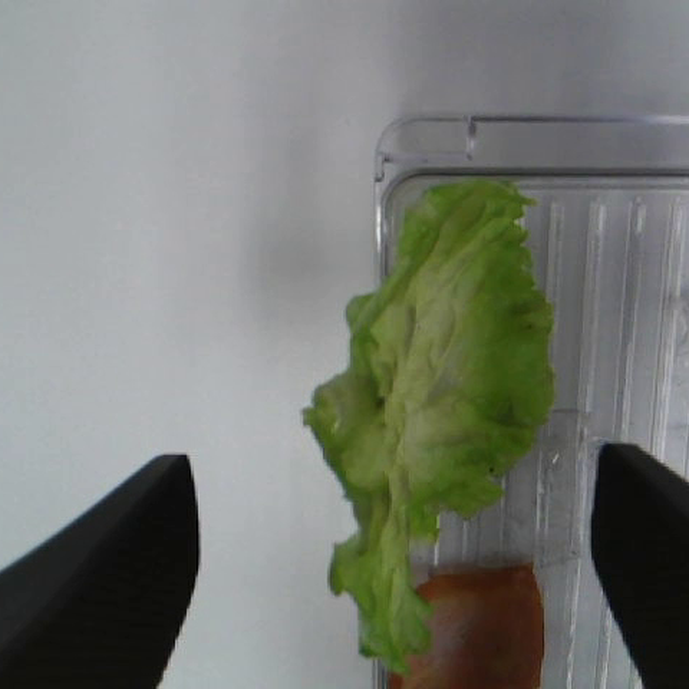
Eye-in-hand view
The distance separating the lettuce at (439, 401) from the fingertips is 7.0 centimeters.
